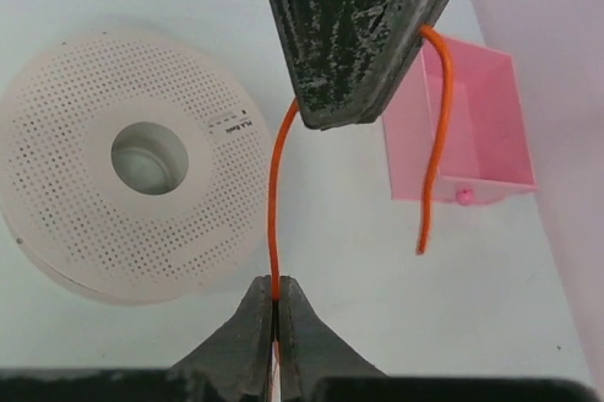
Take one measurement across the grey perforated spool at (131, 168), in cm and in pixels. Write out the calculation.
Real span ≈ 19.7 cm
Endpoints: (131, 31), (131, 302)
Apparent span = 302 - 31 = 271 px
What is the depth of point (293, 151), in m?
0.47
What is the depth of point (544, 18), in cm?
59.8
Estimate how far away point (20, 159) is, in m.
0.30
